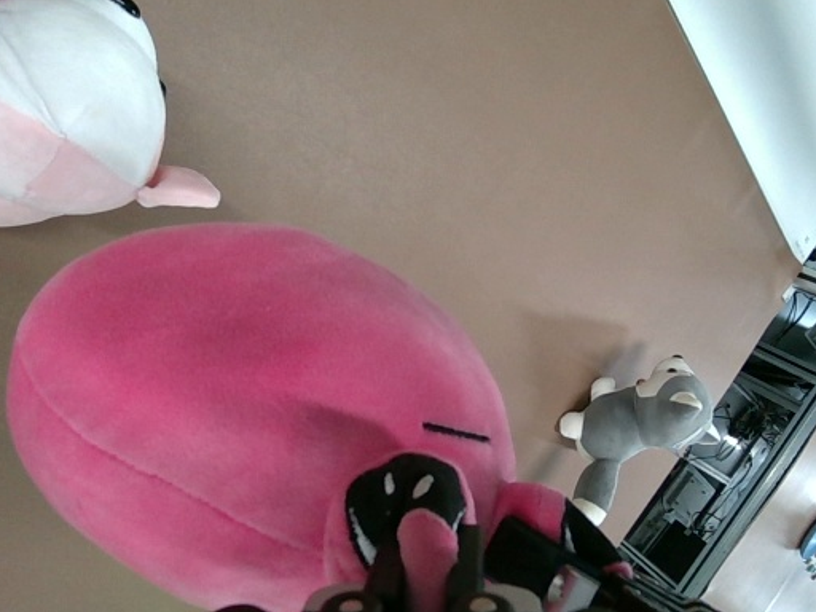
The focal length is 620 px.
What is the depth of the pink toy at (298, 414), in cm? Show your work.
Real size: about 12.2 cm
Edge pixels: (179, 595), (391, 276)
Apparent size = sqrt((391 - 179)^2 + (595 - 276)^2) = 383 px
Distance from the camera = focal length * real size / apparent size = 620 * 12.2 / 383 = 19.7 cm
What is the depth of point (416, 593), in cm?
12.9
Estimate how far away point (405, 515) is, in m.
0.14
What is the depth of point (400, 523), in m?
0.14
